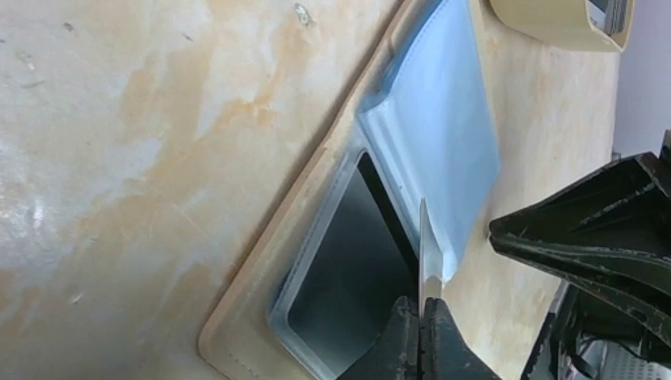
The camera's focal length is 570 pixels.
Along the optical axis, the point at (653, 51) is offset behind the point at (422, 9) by 51 cm.
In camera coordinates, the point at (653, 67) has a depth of 71 cm.
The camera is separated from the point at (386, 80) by 17 cm.
